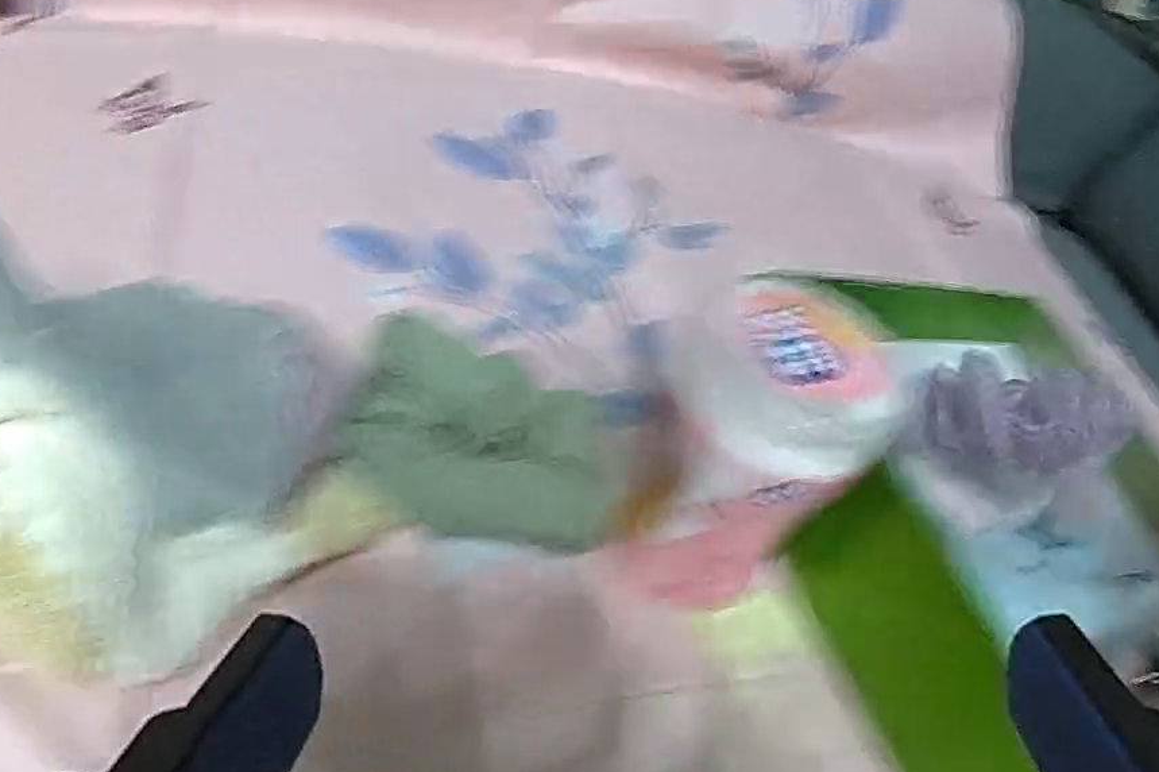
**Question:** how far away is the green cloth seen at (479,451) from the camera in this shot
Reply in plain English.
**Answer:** It's roughly 254 mm from the lens.

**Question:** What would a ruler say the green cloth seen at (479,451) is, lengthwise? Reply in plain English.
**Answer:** Best guess, 93 mm.

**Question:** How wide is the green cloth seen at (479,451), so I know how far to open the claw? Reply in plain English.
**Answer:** It measures about 59 mm.

